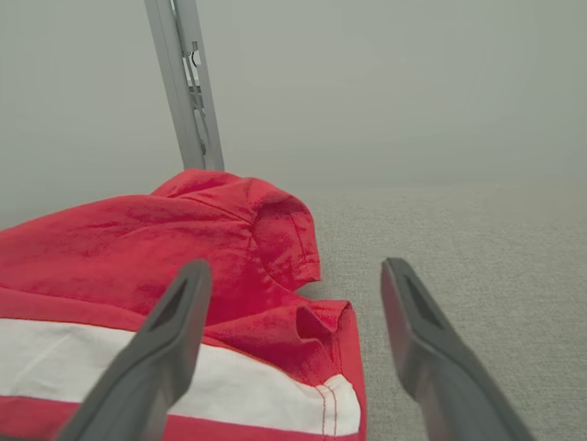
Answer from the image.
<question>Does the camera see the point at (2, 436) from a shorter distance than the point at (553, 94)?
A) Yes B) No</question>
<answer>A</answer>
<question>Does the camera see the point at (59, 398) from a shorter distance than the point at (69, 195)?
A) Yes B) No</question>
<answer>A</answer>
<question>Does the camera see the point at (408, 323) from a shorter distance than the point at (567, 199)?
A) No B) Yes</question>
<answer>B</answer>
<question>Where along the depth axis is the point at (12, 425), counting from the camera?
A) 0.061 metres B) 0.192 metres C) 0.108 metres D) 0.340 metres</question>
<answer>B</answer>
